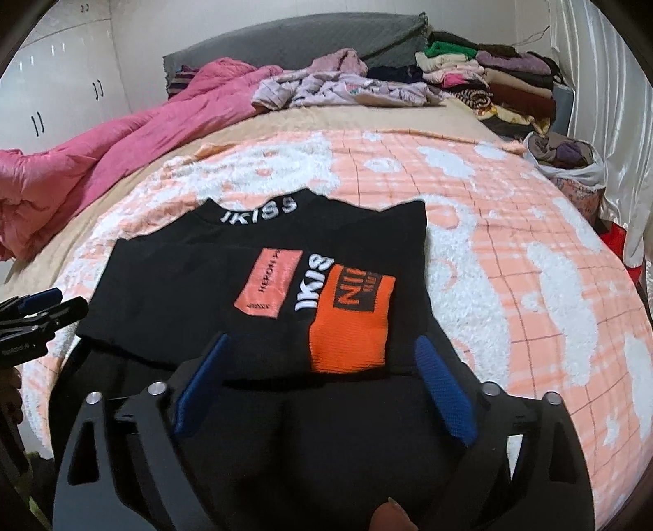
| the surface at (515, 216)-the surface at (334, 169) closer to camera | The surface at (515, 216) |
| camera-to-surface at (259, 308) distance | 19 centimetres |
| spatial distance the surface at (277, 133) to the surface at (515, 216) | 53 centimetres |
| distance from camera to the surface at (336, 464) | 11 centimetres |
